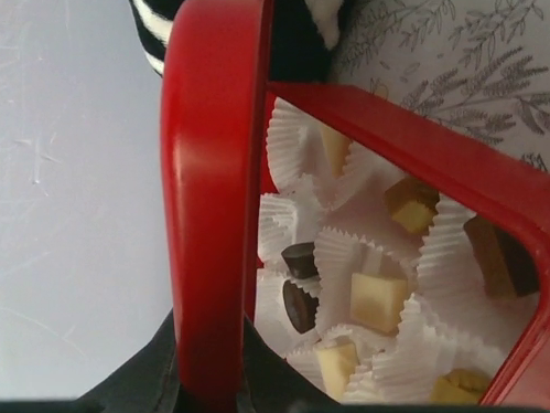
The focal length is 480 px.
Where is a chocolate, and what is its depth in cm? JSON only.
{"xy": [300, 253], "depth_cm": 28.6}
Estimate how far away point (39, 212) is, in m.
0.429
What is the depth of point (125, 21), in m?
0.405
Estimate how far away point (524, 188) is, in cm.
16.2
